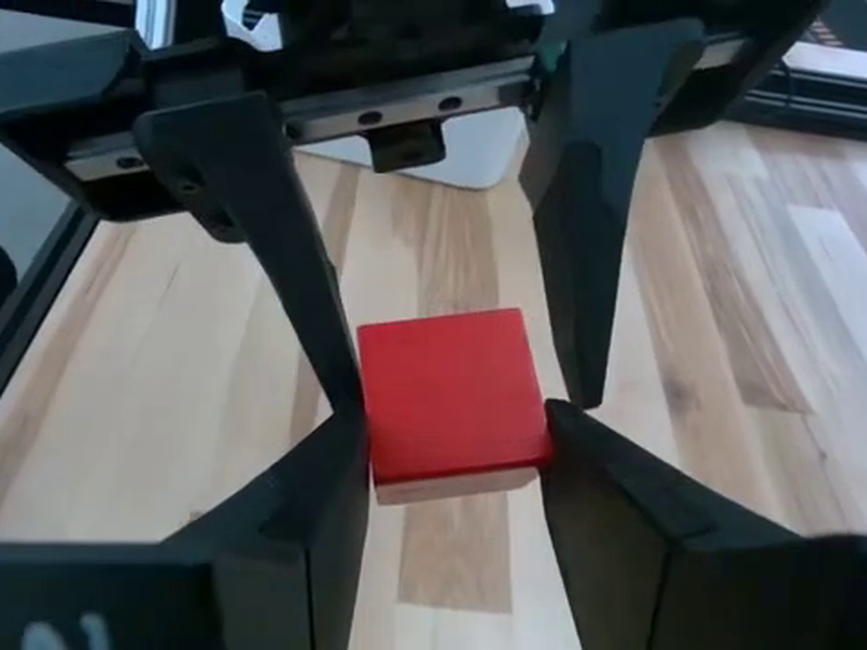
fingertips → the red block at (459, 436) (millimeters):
9
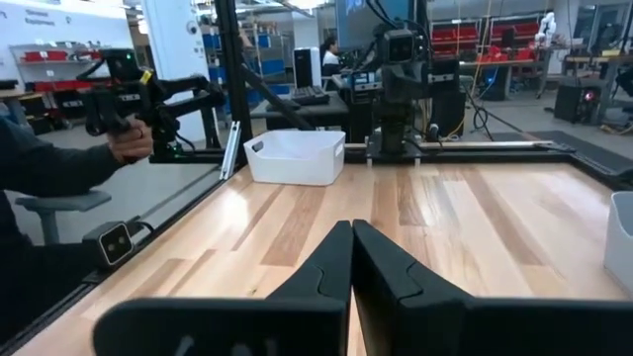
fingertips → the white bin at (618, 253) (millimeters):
384
